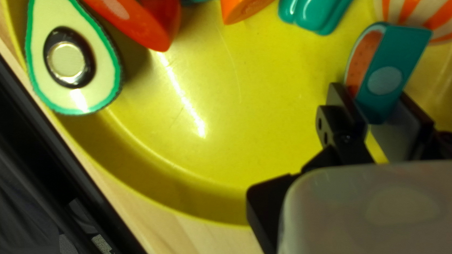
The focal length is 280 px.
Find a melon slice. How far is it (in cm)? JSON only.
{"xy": [402, 49], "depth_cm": 12.0}
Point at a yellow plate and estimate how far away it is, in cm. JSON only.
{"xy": [199, 181], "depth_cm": 19.5}
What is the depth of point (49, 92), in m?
0.15
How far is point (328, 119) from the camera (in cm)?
13.3
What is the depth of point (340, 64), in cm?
16.0
